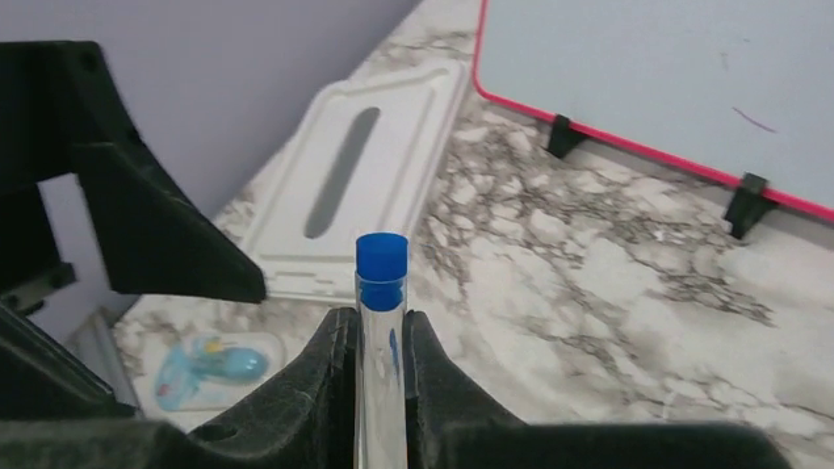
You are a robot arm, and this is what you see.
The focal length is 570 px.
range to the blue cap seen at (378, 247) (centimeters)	14
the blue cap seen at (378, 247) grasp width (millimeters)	12
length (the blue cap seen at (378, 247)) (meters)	0.02
